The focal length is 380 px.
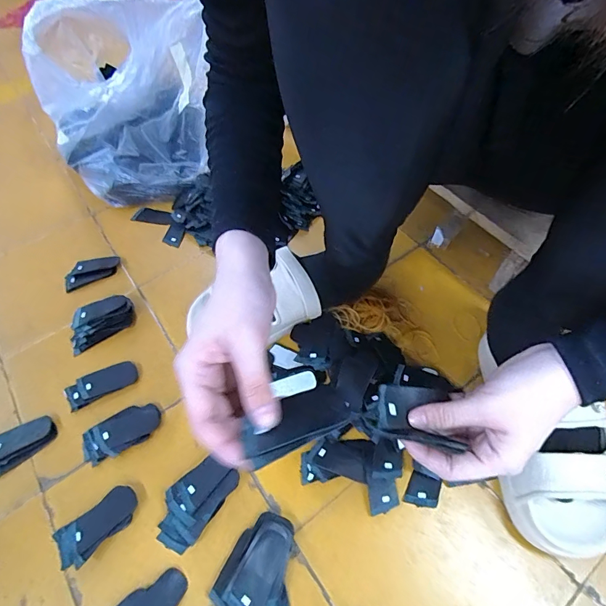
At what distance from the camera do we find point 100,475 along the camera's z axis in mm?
432

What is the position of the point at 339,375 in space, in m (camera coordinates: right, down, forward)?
(0.044, 0.087, 0.465)

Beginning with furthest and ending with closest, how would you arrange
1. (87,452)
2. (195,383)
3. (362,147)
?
(87,452) > (362,147) > (195,383)

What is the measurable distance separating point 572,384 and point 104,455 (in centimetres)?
46.3

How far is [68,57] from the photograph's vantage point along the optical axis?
2.366 feet

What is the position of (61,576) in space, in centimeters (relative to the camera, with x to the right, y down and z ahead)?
(-24.2, 27.3, 38.6)

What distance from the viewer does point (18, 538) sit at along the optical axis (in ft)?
1.330

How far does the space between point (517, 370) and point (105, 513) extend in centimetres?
42.1

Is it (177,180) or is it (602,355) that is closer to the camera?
(602,355)

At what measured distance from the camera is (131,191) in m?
0.636

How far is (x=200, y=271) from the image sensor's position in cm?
59.1

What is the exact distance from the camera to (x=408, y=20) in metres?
0.274

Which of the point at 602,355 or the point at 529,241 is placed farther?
the point at 529,241

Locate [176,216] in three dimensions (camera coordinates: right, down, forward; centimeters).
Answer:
(-21.0, -14.5, 63.0)

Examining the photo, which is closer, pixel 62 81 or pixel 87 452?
pixel 87 452

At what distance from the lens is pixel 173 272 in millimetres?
593

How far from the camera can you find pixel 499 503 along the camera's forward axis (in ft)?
1.380

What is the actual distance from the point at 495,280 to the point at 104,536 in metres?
0.568

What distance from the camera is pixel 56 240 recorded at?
0.632 meters

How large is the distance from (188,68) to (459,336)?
1.900ft

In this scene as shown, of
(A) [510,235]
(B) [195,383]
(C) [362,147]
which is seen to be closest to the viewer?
(B) [195,383]

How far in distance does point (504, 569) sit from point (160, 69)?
780 mm

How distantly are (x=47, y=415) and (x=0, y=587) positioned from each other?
0.556ft
